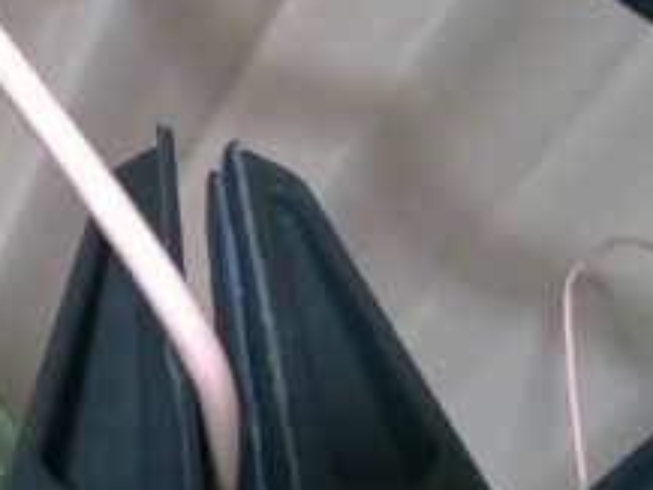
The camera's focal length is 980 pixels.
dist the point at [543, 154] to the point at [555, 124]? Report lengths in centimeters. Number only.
2.1
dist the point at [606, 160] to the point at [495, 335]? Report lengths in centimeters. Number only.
15.0
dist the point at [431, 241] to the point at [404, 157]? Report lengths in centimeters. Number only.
6.4
